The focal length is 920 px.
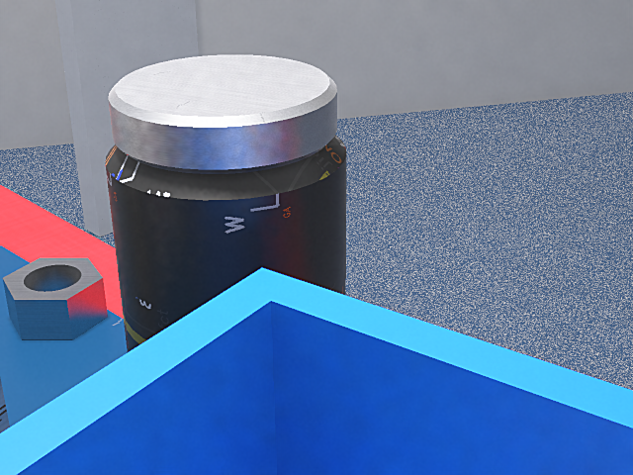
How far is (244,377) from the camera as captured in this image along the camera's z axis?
205 mm

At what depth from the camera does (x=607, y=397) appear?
173 mm

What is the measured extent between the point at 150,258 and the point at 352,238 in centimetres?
230.4

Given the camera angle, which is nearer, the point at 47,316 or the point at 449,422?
the point at 449,422

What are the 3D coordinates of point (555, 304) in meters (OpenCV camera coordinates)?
(0.573, 0.160, 2.212)

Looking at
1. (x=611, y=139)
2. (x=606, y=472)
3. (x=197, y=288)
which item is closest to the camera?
(x=606, y=472)

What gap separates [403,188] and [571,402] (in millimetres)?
2700

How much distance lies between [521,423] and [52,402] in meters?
0.089

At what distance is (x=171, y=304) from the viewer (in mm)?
244

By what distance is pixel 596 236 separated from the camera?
2.545 m

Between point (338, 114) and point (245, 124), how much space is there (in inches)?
128.22

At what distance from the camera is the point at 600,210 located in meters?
2.698

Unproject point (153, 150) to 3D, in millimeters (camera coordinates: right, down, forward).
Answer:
(-41, -22, 229)

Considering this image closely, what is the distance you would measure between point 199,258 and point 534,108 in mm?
3466

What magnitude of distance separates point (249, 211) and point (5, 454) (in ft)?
0.300

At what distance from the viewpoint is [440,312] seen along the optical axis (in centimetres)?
218.4

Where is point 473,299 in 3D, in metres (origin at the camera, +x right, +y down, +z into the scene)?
(0.380, 0.150, 2.237)

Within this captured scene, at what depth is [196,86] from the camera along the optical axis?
24.6 centimetres

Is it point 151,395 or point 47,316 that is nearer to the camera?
point 151,395

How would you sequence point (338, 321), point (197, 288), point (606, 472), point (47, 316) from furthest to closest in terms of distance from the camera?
point (47, 316), point (197, 288), point (338, 321), point (606, 472)

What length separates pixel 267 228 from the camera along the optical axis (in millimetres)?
234

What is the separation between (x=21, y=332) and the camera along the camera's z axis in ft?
1.083
